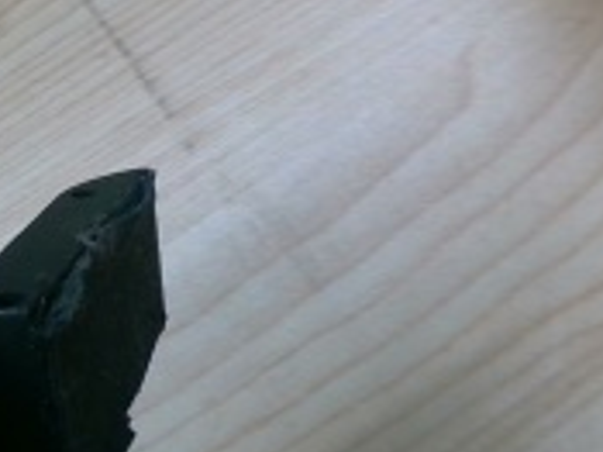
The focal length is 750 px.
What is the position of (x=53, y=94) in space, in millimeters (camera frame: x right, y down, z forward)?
(-63, -33, 195)

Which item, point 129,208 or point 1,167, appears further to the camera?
point 1,167

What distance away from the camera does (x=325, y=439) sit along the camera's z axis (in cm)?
15.7

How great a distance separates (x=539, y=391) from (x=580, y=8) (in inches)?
3.77

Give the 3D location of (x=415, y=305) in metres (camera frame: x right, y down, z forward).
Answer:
(0.025, 0.018, 0.164)

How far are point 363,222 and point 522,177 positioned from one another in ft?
0.125

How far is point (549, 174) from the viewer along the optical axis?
170 millimetres

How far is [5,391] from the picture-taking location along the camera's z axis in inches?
2.98

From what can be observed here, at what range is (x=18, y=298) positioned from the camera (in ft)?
0.246

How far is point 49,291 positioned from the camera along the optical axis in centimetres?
7.7

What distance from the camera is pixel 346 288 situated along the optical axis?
0.168 meters

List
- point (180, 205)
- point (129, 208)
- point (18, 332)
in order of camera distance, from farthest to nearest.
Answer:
point (180, 205), point (129, 208), point (18, 332)

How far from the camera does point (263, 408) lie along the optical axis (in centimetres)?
16.1

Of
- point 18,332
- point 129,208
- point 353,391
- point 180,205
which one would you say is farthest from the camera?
point 180,205

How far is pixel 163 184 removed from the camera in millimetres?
183

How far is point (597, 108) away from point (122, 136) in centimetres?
11.5

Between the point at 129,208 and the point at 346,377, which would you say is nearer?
the point at 129,208

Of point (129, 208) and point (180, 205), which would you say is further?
point (180, 205)

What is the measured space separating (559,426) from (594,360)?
0.63 inches

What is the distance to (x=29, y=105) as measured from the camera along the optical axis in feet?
0.640

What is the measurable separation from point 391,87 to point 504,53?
1.15 inches

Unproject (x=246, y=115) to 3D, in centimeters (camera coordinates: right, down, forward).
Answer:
(-1.3, -2.7, 18.6)

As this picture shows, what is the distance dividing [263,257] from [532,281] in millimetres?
61
